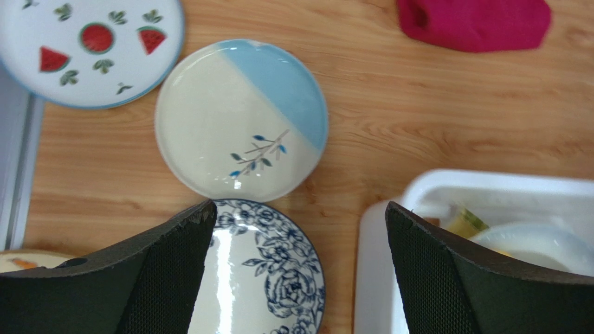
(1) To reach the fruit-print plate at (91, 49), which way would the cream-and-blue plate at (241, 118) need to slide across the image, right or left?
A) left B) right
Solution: A
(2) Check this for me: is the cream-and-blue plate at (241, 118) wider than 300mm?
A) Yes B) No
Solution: B
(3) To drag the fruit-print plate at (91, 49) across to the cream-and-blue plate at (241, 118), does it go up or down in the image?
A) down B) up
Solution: A
